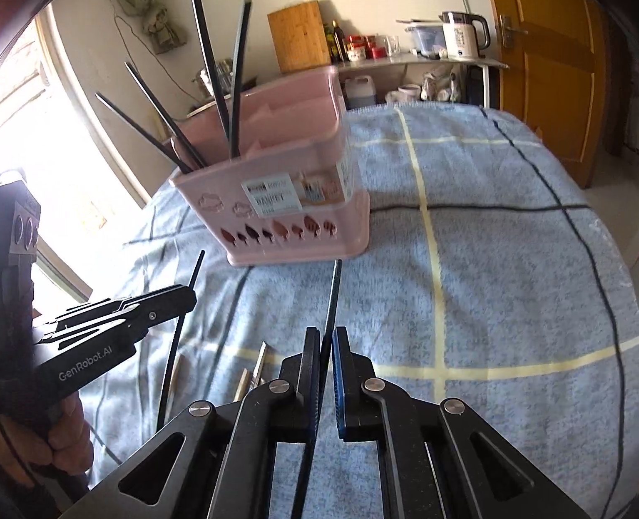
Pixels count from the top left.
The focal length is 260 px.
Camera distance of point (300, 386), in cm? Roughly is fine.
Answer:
That's 8 centimeters.
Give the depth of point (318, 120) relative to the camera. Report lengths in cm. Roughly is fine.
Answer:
I'd estimate 17 centimeters.
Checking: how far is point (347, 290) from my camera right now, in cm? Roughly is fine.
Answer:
Somewhere near 20 centimeters.
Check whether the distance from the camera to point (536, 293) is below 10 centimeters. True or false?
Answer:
false
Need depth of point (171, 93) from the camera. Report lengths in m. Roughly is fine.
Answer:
1.19 meters from the camera.
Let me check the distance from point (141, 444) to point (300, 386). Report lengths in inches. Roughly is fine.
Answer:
Close to 8 inches.
